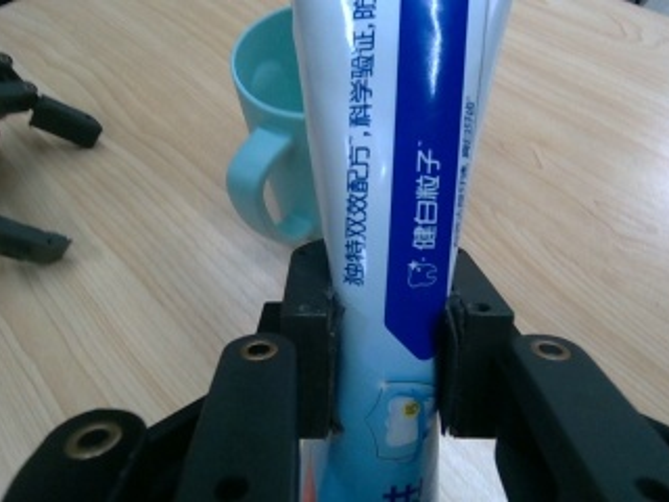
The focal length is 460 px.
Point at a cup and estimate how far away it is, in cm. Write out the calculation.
Location: (285, 189)
Edge pixels: (249, 28), (278, 239)
Apparent size = √((278 − 249)² + (239 − 28)²) = 213 px
Actual size ≈ 10.1 cm
Depth = focal length × actual size ÷ apparent size = 460 × 10.1 ÷ 213 = 21.8 cm
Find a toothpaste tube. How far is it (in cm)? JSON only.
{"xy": [396, 57], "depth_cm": 6.8}
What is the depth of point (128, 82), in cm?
35.8
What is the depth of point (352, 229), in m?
0.076
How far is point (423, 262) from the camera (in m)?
0.076
